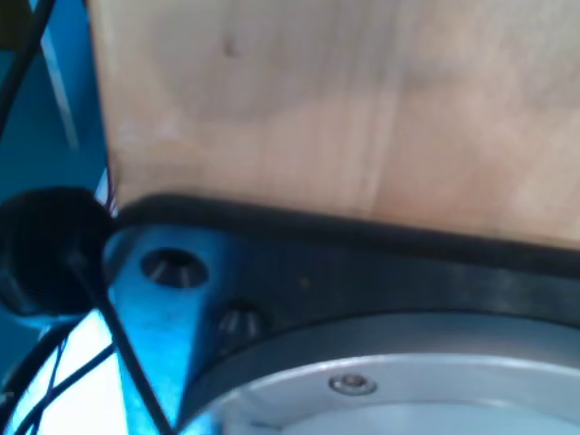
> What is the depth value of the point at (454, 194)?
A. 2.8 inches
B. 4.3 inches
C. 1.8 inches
B
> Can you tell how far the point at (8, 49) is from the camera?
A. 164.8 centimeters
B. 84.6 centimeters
B
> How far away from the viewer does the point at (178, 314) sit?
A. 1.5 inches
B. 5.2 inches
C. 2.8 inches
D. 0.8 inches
B
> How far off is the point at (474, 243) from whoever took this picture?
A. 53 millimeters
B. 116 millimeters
B
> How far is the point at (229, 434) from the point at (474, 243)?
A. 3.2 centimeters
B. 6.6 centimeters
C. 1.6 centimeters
B
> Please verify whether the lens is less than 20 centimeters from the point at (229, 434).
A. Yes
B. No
A
